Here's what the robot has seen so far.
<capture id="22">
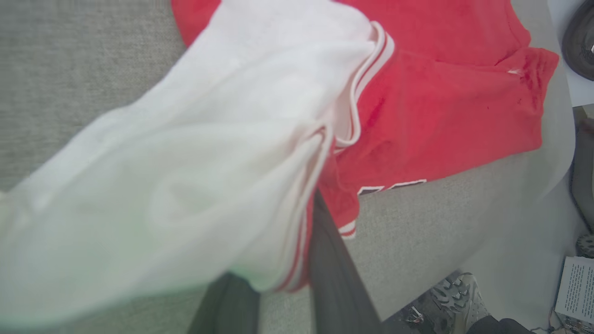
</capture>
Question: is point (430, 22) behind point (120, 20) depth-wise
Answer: yes

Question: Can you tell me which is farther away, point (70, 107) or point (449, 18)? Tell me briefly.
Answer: Point (449, 18), I'd say.

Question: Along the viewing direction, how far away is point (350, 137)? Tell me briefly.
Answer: 13.1 cm or so.

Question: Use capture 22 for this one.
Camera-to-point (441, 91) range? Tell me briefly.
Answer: It's about 18.7 cm away.

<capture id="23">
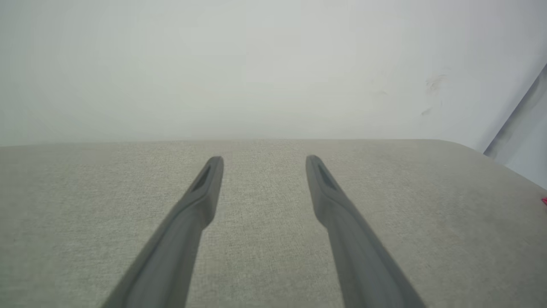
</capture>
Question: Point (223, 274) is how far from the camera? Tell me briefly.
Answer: Roughly 17.2 cm.

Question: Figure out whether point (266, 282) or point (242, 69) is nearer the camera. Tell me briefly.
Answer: That's point (266, 282).

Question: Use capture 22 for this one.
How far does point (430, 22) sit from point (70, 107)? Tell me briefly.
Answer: About 25.8 cm.

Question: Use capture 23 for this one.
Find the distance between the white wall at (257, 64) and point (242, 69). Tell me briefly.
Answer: Looks like 3.6 cm.

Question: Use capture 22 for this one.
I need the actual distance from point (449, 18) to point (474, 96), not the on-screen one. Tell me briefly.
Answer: Looks like 7.7 cm.

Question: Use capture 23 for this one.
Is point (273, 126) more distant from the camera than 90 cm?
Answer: no

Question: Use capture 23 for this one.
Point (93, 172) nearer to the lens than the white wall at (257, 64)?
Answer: yes

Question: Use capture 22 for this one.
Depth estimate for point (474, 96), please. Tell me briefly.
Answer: Close to 20.9 cm.

